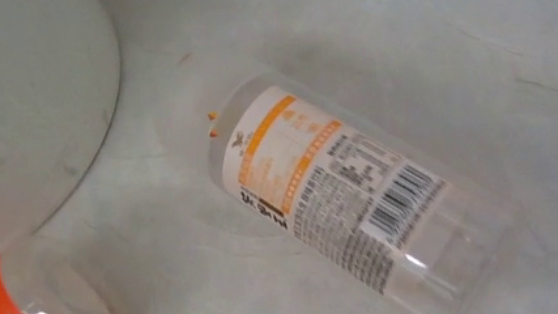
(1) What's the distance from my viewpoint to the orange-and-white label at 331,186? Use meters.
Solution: Its depth is about 0.183 m.
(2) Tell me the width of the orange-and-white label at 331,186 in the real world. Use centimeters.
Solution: Maybe 4.6 cm.
